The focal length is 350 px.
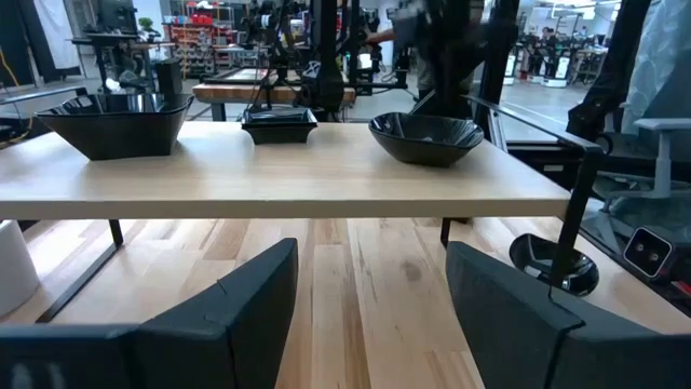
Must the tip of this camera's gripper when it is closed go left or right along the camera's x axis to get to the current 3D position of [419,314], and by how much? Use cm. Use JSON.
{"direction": "right", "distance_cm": 5.9}

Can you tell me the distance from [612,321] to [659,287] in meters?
0.415

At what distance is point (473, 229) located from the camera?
0.466 metres

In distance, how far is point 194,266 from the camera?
1.312 ft

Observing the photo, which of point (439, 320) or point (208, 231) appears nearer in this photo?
point (439, 320)

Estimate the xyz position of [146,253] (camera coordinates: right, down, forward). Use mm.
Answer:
(-244, 67, 420)

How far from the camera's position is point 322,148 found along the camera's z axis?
0.304m

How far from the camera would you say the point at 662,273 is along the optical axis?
1.198 feet

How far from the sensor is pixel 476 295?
0.088 meters

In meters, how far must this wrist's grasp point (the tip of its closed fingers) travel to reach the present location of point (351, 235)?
0.358

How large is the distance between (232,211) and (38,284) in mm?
305

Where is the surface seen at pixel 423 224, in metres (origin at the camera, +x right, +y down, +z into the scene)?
(0.107, 0.037, 0.498)

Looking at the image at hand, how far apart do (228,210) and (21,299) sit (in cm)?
29.0

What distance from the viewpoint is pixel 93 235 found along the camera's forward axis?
45.4 centimetres

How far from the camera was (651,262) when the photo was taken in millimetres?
373

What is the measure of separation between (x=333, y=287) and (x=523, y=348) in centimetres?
31.4

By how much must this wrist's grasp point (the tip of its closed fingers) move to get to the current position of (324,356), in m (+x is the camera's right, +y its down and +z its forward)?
(-0.030, 0.114, 0.183)

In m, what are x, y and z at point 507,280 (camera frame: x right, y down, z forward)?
(0.036, 0.019, 0.078)

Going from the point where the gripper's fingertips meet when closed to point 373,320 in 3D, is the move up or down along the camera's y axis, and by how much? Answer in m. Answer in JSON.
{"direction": "down", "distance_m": 0.097}

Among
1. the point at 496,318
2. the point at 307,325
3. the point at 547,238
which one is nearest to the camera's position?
the point at 496,318

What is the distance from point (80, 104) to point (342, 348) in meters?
0.296

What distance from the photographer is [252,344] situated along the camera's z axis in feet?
0.216

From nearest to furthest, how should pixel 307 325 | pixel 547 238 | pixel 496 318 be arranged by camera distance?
pixel 496 318 < pixel 307 325 < pixel 547 238

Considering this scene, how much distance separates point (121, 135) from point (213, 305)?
0.254 m

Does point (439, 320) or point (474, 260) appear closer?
point (474, 260)

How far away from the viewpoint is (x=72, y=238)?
44.3 centimetres
